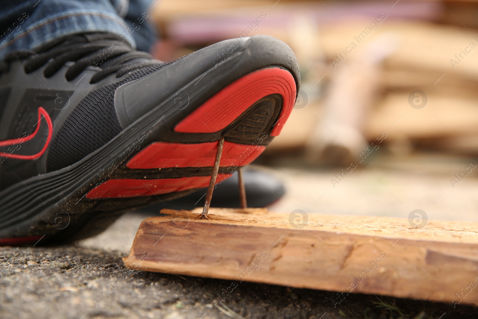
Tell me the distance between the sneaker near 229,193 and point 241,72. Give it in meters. ~0.172 meters
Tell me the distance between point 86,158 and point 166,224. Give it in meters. ~0.061 meters
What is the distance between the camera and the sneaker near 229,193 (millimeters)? ~402 millimeters
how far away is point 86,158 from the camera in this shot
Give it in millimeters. ~273 millimeters
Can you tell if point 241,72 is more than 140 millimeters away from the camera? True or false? true
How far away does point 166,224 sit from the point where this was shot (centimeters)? ~26.4 centimeters
